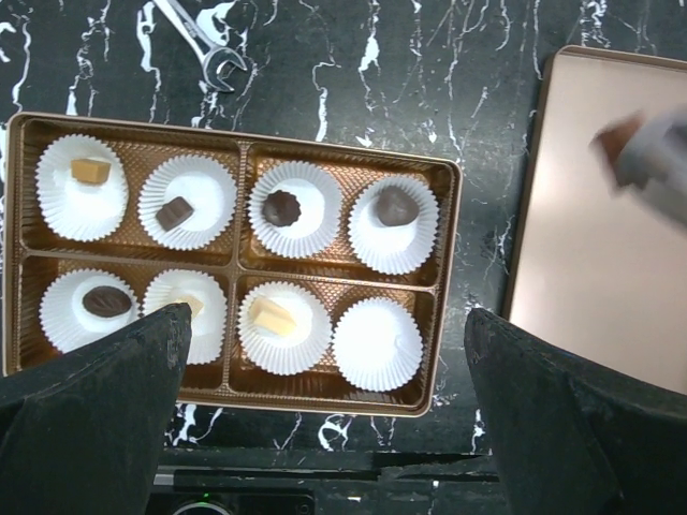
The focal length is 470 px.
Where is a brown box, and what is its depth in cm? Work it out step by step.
Pixel: (222, 383)
Opposite edges: (5, 245), (446, 292)
Apparent span = sqrt((446 - 5)^2 + (292 - 245)^2) = 443 px
True span ≈ 32.2 cm
Depth = focal length * true span / apparent span = 470 * 32.2 / 443 = 34.2 cm
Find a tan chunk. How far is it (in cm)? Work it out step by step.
Pixel: (89, 171)
Opposite edges: (71, 171), (108, 171)
Apparent span = 108 - 71 = 37 px
True span ≈ 2.7 cm
Depth = focal length * true span / apparent span = 470 * 2.7 / 37 = 34.3 cm
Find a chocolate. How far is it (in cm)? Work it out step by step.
Pixel: (105, 300)
Opposite edges: (83, 302), (131, 302)
Apparent span = 131 - 83 = 48 px
True span ≈ 3.9 cm
Depth = focal length * true span / apparent span = 470 * 3.9 / 48 = 38.2 cm
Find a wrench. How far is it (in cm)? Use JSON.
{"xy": [213, 54], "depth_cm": 36.7}
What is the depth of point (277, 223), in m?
0.366
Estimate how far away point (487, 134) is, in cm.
38.9
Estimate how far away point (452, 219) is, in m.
0.342
